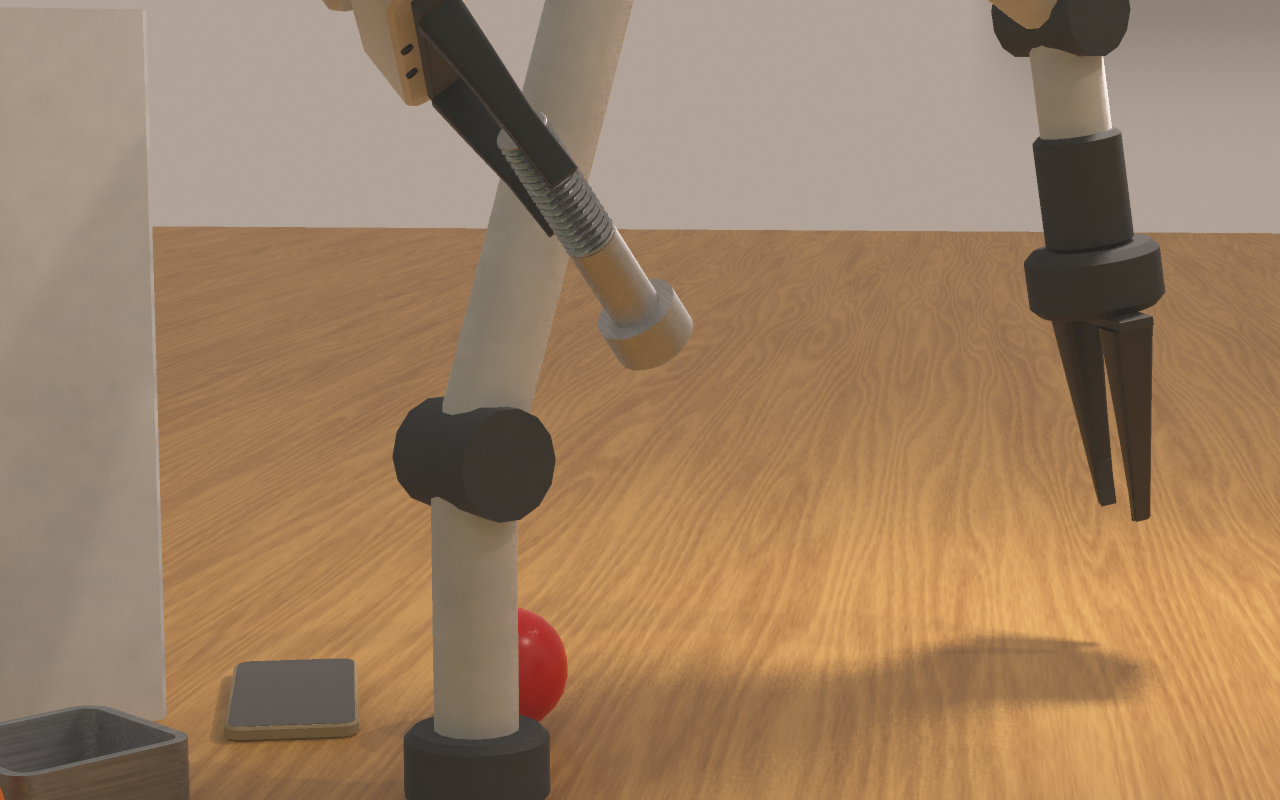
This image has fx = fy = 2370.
1. Verify: the bolt @ (607,266) has smaller depth from the camera than the phone @ (293,700). True or false?
true
2. Give me the direct distance from the bolt @ (607,266) to pixel (442,624).
1.0 ft
3. Calculate the distance from pixel (21,473) to the phone @ (293,700).
0.6 ft
4. What's the distance to pixel (4,733) from the camera position?
3.7 ft
5. Pixel (94,332) closer than 7 ft to the lens? True or false?
true
6. Tell me the distance from the viewpoint to pixel (997,626).
4.9 ft
